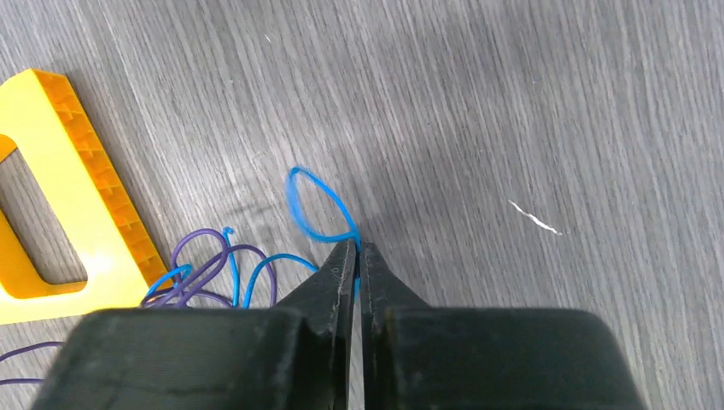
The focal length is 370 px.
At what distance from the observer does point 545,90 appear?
0.141 m

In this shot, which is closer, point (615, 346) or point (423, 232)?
point (615, 346)

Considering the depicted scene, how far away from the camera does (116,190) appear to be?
0.148m

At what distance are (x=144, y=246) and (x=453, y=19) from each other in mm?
152

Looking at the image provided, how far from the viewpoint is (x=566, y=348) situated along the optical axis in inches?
1.27

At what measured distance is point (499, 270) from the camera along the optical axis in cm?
15.3

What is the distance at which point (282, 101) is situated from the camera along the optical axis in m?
0.145

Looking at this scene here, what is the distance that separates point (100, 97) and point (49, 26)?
0.032m

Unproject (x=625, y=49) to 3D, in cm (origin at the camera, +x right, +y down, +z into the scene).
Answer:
(9.9, -5.9, 13.8)

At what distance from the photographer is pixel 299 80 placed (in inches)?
5.67

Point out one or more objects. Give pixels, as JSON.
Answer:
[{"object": "blue cable", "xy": [312, 205]}]

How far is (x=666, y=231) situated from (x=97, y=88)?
0.778 ft

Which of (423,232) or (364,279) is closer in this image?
(364,279)

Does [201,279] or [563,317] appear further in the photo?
[201,279]

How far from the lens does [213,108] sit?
14.7 centimetres

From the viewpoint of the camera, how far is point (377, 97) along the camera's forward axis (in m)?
0.144

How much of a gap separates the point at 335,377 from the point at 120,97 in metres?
0.147

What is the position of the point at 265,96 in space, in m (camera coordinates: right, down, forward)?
(-0.039, -0.043, 0.145)
